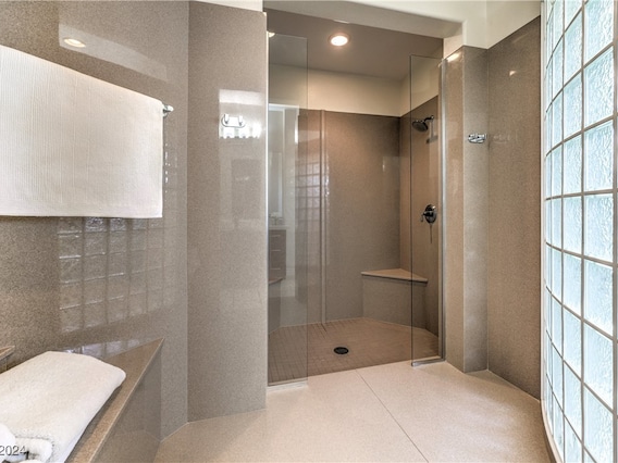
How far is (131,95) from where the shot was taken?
3.50 ft

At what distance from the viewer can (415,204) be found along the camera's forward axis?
2438mm

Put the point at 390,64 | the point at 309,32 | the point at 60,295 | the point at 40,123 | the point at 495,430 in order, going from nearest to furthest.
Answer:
the point at 40,123 < the point at 60,295 < the point at 495,430 < the point at 309,32 < the point at 390,64

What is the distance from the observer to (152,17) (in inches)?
49.6

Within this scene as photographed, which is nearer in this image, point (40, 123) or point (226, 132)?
point (40, 123)

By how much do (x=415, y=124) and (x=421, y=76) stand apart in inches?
14.2

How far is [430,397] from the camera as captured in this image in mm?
1612

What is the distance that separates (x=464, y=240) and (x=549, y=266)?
0.64 metres

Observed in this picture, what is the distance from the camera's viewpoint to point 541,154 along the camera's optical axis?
149 centimetres

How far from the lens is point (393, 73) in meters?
2.85

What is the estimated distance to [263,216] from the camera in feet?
4.99

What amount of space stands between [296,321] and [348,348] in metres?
0.64

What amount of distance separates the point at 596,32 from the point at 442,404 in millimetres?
1694

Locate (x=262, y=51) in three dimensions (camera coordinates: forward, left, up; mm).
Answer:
(1498, 242, 944)

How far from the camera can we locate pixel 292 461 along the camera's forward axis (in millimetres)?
1185

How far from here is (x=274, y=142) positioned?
174 cm

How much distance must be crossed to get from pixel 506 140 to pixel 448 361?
1504 mm

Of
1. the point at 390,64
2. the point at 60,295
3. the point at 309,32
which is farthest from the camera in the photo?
the point at 390,64

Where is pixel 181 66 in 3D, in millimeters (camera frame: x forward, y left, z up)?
(1386, 617, 797)

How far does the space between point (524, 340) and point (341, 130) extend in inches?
89.5

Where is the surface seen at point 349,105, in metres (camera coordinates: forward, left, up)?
(2.90, -0.42, 1.28)

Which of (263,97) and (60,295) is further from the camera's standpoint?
(263,97)

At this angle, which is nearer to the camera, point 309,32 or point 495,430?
point 495,430
